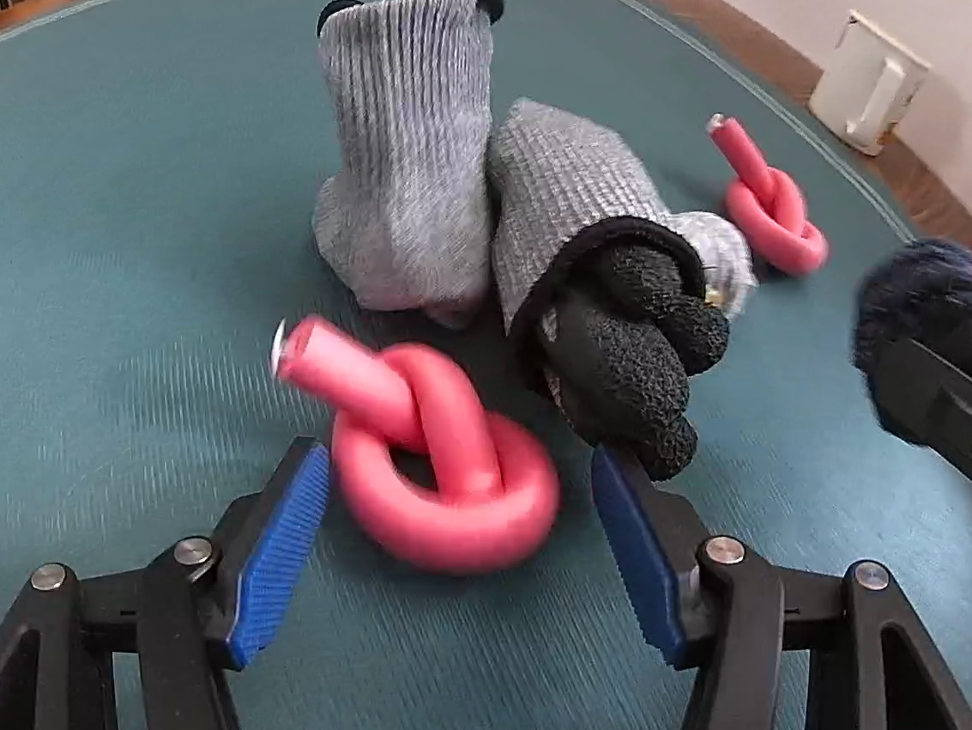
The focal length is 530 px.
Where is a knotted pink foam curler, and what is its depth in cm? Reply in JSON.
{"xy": [452, 528], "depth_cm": 10.4}
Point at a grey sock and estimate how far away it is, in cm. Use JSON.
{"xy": [405, 150], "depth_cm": 12.8}
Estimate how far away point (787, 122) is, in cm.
31.4
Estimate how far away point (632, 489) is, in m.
0.092
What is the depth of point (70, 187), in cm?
18.7
